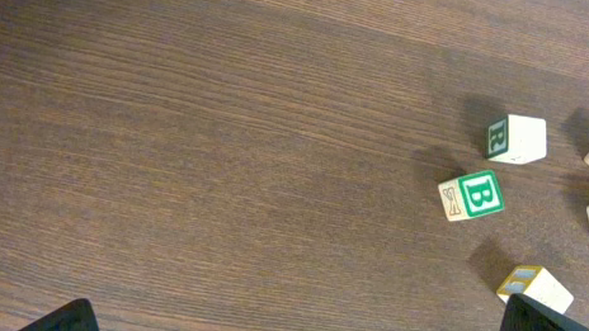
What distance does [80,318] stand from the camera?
3.46 inches

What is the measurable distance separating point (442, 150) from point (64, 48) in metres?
0.302

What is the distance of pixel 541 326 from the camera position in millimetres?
79

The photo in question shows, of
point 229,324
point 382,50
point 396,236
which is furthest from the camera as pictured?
point 382,50

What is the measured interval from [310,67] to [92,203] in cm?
19.2

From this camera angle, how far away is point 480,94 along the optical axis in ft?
1.122

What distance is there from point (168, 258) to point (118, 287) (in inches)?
1.48

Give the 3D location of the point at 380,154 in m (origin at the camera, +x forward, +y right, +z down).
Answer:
(0.322, 0.067, -0.009)

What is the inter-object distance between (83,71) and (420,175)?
0.269 metres

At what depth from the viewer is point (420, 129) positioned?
1.083 ft

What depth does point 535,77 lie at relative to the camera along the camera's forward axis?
351 mm

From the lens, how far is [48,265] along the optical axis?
28.1 cm

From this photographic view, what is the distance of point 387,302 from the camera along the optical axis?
0.980 feet

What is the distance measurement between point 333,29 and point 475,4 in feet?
0.433

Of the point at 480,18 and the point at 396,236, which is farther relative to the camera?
the point at 480,18

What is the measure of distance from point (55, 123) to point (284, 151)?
0.552 feet

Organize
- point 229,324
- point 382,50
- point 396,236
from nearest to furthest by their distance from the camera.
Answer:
point 229,324
point 396,236
point 382,50

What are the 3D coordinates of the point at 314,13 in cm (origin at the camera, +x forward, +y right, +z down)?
(34.1, 1.6, -12.5)

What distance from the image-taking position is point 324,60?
33.4cm

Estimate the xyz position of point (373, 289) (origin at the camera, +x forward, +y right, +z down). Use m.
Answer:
(0.300, 0.059, 0.091)

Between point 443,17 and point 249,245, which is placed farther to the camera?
point 443,17

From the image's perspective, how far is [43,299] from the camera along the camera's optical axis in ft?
0.905

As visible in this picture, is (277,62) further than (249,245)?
Yes
